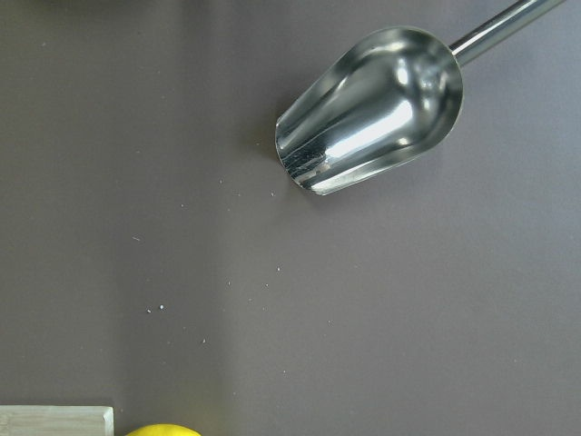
<question>What's the depth of pixel (463, 21) in this frame? Reply in plain English.</question>
<answer>Roughly 13.7 in from the viewpoint.</answer>
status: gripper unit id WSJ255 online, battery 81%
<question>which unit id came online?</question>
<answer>WSJ255</answer>
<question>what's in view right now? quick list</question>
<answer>scoop, yellow object, pale flat-edged object, dark object at top edge, small white specks</answer>
<question>Please estimate how far pixel (334, 286) lies from the metal scoop at (372, 109). Reply in plain English.</question>
<answer>5.8 in</answer>
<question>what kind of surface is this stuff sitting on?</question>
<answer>It's a plain, dark grey flat surface.</answer>
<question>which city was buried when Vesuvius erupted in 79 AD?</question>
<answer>Pompeii was buried by the eruption, along with nearby towns like Herculaneum.</answer>
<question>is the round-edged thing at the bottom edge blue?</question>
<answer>no, it's yellow</answer>
<question>Find the distance between pixel (317, 62) and the camera. Reply in plain English.</question>
<answer>That's 13.7 in.</answer>
<question>Estimate the distance from the camera to the metal scoop at (372, 109). Reply in plain English.</question>
<answer>I'd say 12.7 in.</answer>
